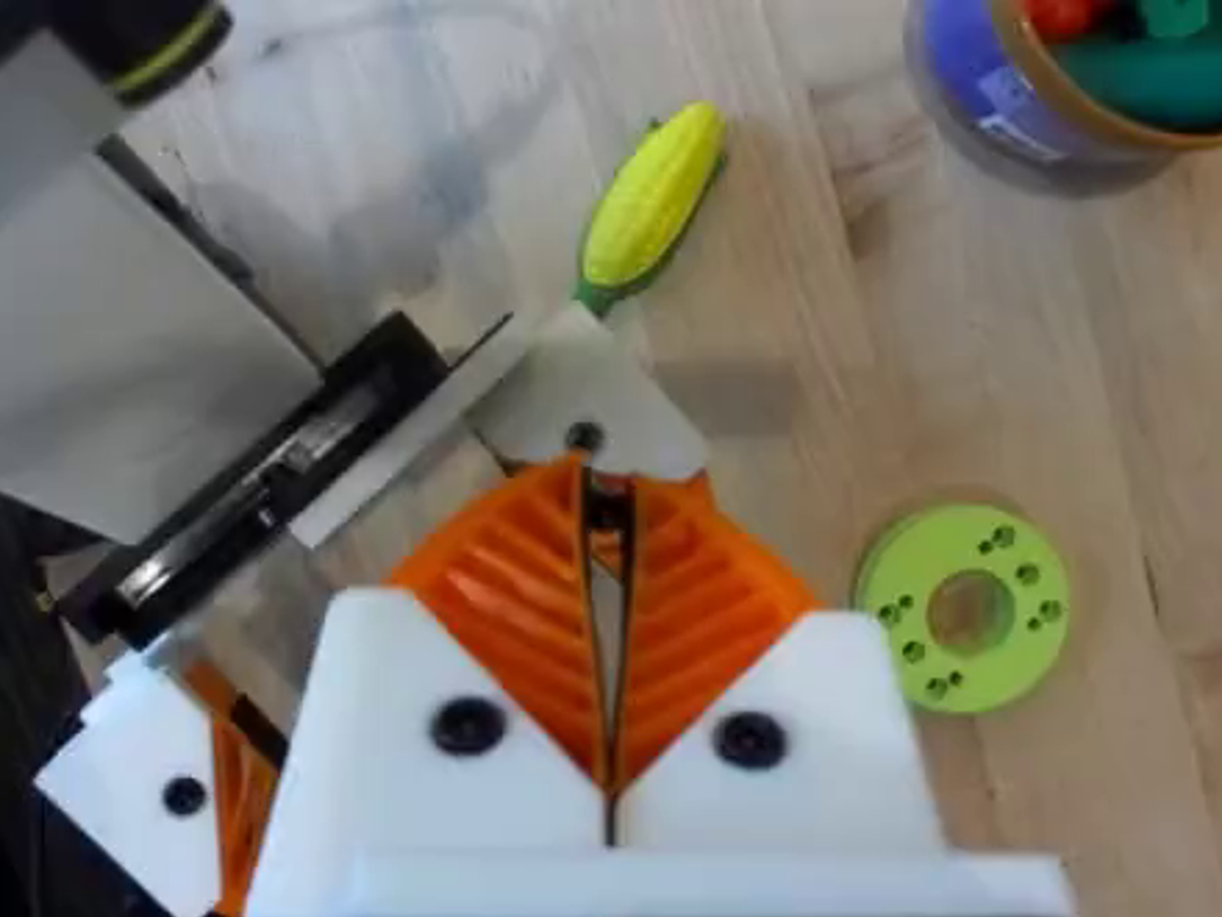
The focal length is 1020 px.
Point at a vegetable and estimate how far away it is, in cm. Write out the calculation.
Pixel: (654, 195)
Edges: (612, 181), (688, 228)
Span in the image = sqrt((688 - 612)^2 + (228 - 181)^2) = 89 px
Physical span ≈ 3.4 cm
Depth = focal length * physical span / span in the image = 1020 * 3.4 / 89 = 39.0 cm
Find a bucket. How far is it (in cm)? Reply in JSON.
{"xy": [987, 98], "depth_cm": 37.8}
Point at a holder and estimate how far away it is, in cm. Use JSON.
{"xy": [584, 426], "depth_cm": 25.2}
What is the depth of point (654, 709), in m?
0.151
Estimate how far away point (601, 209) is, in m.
0.396
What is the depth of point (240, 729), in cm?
25.3
